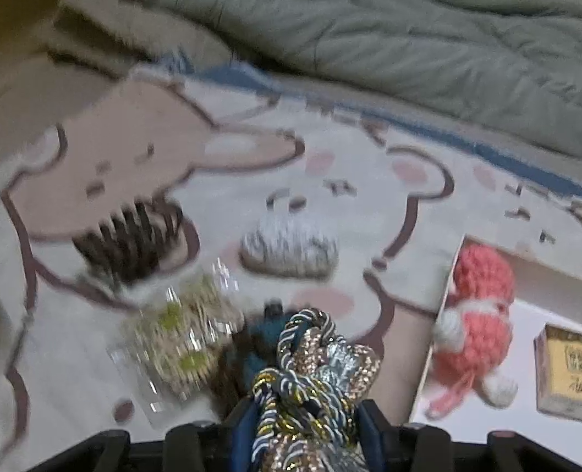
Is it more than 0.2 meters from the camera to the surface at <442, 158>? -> Yes.
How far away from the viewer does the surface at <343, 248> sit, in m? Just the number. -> 0.377
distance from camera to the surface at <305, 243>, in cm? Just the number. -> 33.3
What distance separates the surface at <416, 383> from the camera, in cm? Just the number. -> 27.6
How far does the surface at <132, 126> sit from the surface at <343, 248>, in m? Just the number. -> 0.359
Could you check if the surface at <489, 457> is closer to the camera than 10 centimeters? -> Yes.
